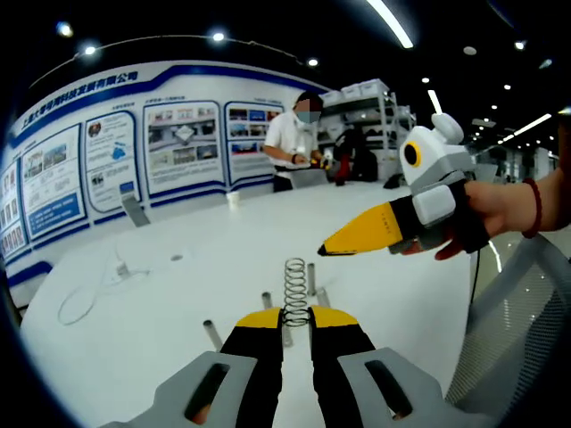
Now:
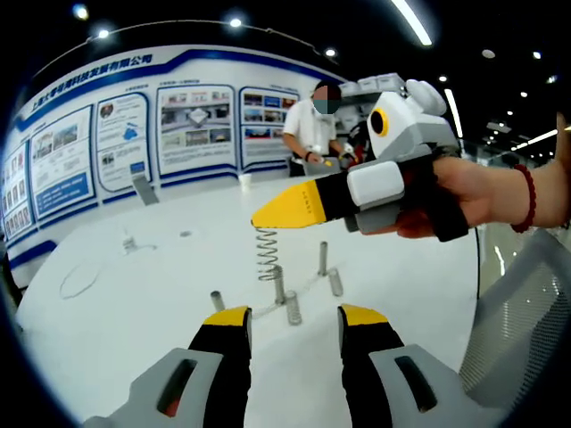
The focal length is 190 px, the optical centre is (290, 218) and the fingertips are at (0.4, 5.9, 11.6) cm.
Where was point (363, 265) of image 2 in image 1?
[352, 283]
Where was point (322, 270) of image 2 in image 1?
[311, 290]
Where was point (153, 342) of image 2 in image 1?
[153, 368]
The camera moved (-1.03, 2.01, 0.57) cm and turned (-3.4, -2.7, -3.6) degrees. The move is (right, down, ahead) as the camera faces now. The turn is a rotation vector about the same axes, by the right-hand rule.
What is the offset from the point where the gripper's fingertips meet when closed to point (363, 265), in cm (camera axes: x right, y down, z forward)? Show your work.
Match in image 1: (352, 283)
Lens distortion: too large to triangulate
Depth by eye ≈ 31.3 cm
Right of the camera ≈ 13.0 cm
Down from the camera ≈ 8.3 cm
Offset = (right, down, depth) - fingertips = (13.0, 8.3, 31.3) - (0.4, 5.9, 11.6) = (12.6, 2.4, 19.7) cm
If I closed now, would that point be between the fingertips? no
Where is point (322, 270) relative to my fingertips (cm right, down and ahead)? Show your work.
Match in image 1: (311, 290)
Lens distortion: too large to triangulate
Depth by eye ≈ 29.2 cm
Right of the camera ≈ 5.1 cm
Down from the camera ≈ 8.3 cm
Offset = (right, down, depth) - fingertips = (5.1, 8.3, 29.2) - (0.4, 5.9, 11.6) = (4.7, 2.4, 17.6) cm
If I closed now, would that point be between the fingertips? no
